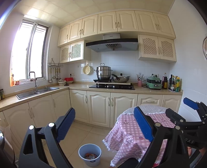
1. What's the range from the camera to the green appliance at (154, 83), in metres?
1.084 m
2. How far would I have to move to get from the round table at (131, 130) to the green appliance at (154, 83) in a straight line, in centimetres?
97.4 cm
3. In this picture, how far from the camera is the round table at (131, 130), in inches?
16.1 in
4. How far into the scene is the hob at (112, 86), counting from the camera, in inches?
51.2 in
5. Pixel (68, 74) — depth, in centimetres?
209.6 cm
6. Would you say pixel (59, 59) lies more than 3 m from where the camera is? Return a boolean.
false
